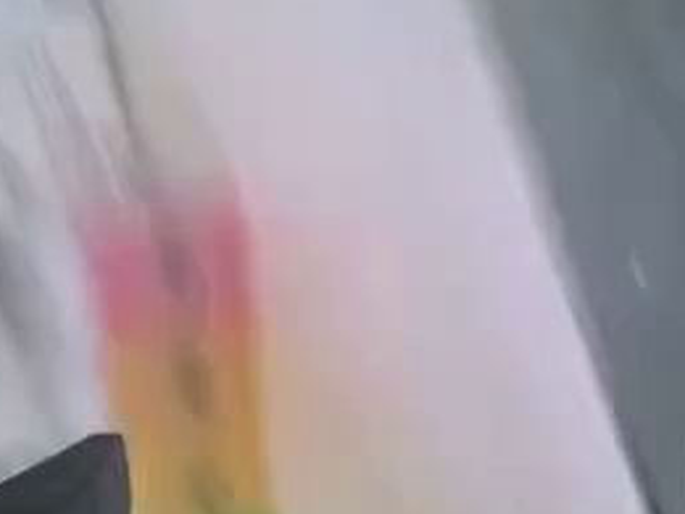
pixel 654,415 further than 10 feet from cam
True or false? False.
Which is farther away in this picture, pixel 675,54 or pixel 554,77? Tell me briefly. The more distant is pixel 675,54.
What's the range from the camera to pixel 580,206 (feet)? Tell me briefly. Approximately 6.4 feet.
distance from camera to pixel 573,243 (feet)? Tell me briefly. Estimated at 6.2 feet.
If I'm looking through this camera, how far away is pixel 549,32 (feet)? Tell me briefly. I'd estimate 6.7 feet.
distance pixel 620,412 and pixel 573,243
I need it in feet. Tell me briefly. ~1.3 feet
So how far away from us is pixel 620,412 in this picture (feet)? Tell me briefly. That's 6.1 feet.
